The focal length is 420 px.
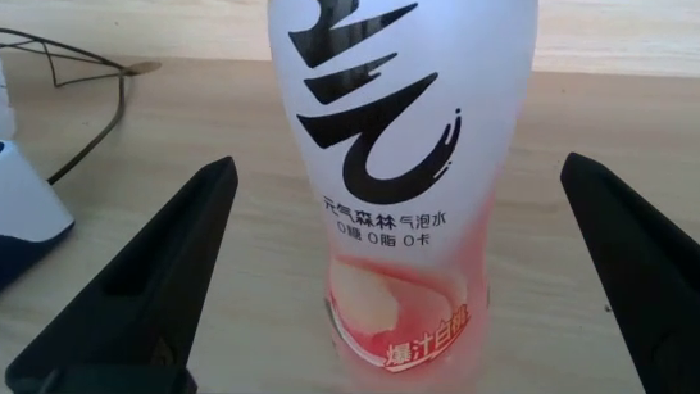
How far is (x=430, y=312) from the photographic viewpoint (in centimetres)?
13.1

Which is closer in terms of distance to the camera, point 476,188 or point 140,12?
point 476,188

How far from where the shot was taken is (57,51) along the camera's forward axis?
1.928ft

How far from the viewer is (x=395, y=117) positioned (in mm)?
88

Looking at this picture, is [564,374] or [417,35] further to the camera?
[564,374]

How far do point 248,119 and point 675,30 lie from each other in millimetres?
389

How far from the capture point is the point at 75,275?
0.843ft

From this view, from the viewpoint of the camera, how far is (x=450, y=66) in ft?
0.265

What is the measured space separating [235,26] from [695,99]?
0.477 m

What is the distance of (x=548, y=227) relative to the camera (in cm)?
24.1

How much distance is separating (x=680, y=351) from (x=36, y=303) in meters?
0.290

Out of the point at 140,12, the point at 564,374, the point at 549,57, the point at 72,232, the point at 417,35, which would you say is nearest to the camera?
the point at 417,35

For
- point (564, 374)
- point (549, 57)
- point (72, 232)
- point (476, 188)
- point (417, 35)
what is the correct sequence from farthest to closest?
point (549, 57) > point (72, 232) > point (564, 374) > point (476, 188) > point (417, 35)

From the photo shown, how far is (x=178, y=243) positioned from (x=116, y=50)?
621mm

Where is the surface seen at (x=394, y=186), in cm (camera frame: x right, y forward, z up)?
(1.1, 9.9, 0.2)

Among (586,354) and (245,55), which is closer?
(586,354)

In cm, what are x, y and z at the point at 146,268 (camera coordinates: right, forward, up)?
(-3.8, 8.2, -1.4)

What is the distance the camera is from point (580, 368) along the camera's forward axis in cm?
17.7

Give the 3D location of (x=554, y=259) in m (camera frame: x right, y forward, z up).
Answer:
(0.112, 0.222, -0.034)

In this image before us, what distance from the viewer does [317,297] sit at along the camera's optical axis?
0.223 metres

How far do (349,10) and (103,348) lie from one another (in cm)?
7.0

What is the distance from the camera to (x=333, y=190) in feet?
0.353

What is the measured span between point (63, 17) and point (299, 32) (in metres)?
0.670
